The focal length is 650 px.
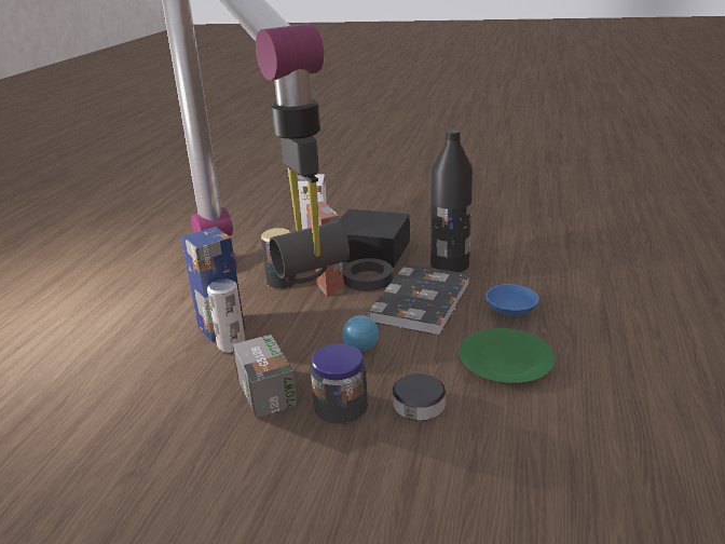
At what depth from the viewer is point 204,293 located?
1.20 metres

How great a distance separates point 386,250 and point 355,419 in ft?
1.75

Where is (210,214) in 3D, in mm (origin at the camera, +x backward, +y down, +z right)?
(-1430, -127, -334)

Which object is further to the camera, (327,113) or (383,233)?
(327,113)

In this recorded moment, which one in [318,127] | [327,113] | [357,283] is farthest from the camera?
[327,113]

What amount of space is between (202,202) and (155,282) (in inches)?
8.76

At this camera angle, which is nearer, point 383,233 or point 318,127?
point 318,127

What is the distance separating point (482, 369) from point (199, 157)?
730mm

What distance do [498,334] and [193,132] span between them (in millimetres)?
738

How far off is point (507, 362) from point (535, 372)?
59 mm

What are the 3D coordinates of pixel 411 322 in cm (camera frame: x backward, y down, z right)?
(-125.4, 9.7, 9.5)

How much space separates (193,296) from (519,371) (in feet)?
2.05

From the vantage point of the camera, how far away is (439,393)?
3.386 ft

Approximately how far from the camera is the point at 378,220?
1.55 metres

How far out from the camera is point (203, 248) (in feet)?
3.83

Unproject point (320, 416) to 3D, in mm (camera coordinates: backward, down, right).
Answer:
(-1031, 229, -66)

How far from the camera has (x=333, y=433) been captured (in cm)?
101.1

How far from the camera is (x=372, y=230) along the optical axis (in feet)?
4.93

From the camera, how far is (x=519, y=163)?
2.09 metres

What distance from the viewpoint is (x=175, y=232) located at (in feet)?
5.66

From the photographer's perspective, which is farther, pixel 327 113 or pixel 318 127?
pixel 327 113

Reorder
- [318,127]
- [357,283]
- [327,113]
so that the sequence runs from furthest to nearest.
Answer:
[327,113]
[357,283]
[318,127]

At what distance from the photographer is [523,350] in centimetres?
117.9
